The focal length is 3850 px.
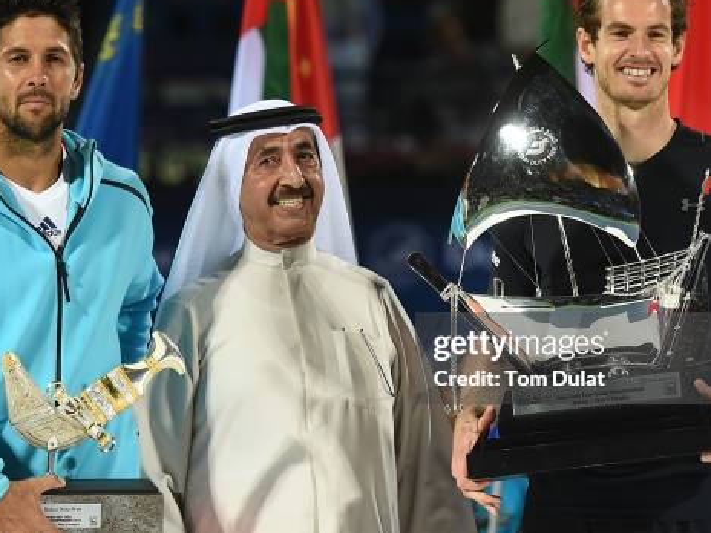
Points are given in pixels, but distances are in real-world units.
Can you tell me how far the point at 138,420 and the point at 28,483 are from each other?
0.49 metres

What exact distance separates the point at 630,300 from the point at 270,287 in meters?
0.79

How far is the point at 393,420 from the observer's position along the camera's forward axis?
7041 mm

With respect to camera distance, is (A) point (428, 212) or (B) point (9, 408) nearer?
(B) point (9, 408)

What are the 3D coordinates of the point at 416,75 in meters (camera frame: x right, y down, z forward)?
(0.25, -0.78, 15.63)

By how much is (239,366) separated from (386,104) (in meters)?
8.89

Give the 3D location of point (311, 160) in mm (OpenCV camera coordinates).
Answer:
(-80, -195, 7030)

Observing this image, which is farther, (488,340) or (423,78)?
(423,78)

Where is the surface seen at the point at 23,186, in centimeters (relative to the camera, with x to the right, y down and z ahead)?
(-58, -14, 674)

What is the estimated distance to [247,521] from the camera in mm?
6841

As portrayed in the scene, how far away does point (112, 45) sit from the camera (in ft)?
34.3

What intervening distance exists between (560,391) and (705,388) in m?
0.26

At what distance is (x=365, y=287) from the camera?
714 centimetres

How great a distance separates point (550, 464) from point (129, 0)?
13.5 feet

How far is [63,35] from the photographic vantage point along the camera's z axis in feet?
22.0

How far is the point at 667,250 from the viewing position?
265 inches

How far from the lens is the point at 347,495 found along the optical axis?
687 cm

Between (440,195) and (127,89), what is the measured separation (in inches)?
144

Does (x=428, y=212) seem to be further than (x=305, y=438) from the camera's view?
Yes

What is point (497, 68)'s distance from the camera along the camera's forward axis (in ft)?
50.5

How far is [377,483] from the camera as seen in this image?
22.7 feet
